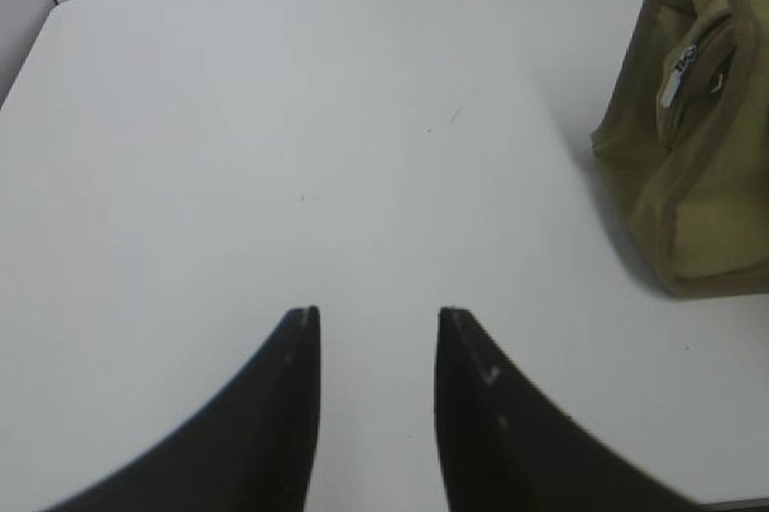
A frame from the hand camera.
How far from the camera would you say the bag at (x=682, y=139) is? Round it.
40 centimetres.
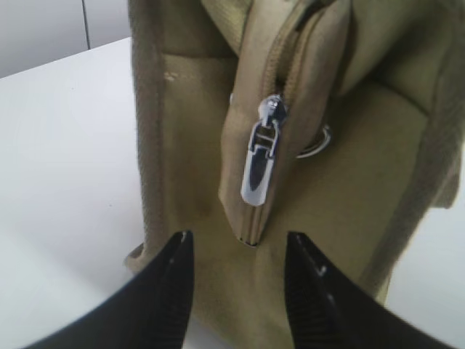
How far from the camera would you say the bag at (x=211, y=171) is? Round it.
16 centimetres.
